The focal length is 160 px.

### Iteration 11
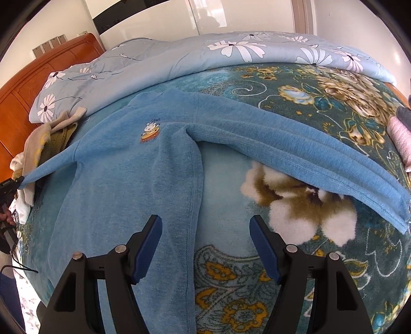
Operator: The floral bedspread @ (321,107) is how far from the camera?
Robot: That's 208 mm.
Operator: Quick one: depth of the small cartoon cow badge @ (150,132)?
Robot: Around 240 mm.

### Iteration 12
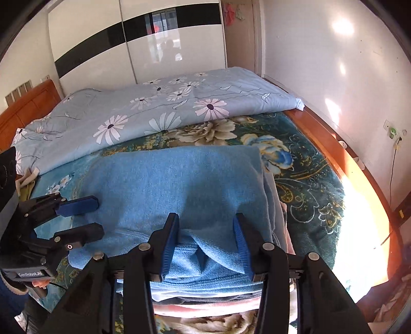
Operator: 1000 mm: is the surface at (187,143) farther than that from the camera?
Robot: no
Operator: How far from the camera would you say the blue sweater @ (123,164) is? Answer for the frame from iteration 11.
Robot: Depth: 225 mm.
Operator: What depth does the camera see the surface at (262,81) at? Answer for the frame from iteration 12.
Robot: About 693 mm.
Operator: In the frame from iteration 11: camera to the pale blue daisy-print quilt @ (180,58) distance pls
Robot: Maybe 393 mm.
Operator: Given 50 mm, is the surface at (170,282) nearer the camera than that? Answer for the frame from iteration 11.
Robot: no
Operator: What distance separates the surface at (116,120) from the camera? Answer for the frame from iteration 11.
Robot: The surface at (116,120) sits about 269 mm away.
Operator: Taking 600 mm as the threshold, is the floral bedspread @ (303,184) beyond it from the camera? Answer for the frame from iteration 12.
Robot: no
